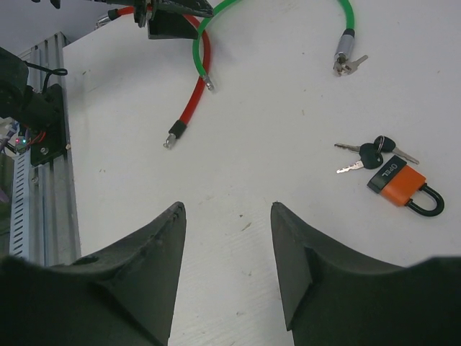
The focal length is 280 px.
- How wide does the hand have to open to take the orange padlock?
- 4.2 centimetres
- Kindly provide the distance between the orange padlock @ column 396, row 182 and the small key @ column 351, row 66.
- 20.0 centimetres
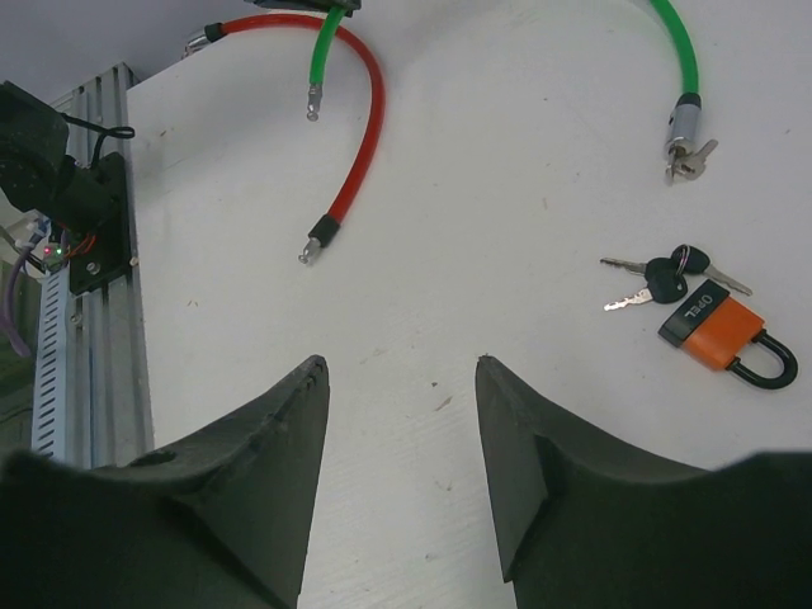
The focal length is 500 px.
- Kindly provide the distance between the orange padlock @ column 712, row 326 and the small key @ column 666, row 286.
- 4.3 centimetres
